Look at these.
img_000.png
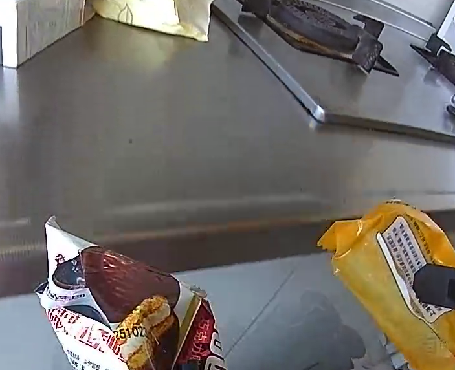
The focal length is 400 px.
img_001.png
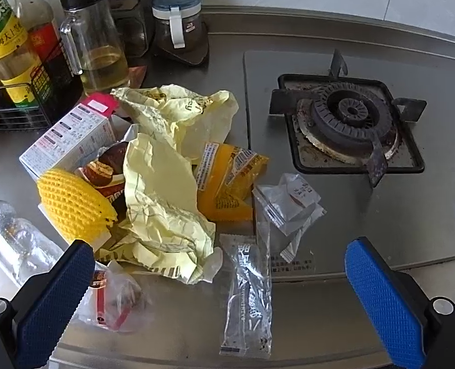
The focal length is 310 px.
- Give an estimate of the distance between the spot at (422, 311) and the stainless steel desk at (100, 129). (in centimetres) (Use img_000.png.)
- approx. 20.7 centimeters
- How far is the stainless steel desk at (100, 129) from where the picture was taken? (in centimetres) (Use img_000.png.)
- approx. 24.0 centimeters
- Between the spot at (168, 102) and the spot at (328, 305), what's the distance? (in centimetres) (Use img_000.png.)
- approx. 32.6 centimeters
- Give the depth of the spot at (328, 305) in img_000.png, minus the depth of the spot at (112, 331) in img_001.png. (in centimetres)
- 21.0 centimeters
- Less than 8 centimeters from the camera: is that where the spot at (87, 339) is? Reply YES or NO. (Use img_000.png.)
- NO
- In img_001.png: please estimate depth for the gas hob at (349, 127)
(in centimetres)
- approx. 36.9 centimeters
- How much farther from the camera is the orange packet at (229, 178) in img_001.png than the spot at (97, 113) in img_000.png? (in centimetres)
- 7.6 centimeters
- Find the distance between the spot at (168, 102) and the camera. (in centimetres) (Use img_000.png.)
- approx. 28.4 centimeters
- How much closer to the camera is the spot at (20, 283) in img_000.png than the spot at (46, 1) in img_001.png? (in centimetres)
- 17.3 centimeters
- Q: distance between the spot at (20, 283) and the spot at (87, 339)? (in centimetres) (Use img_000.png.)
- approx. 8.9 centimeters
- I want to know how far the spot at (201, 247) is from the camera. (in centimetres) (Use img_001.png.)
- approx. 27.0 centimeters
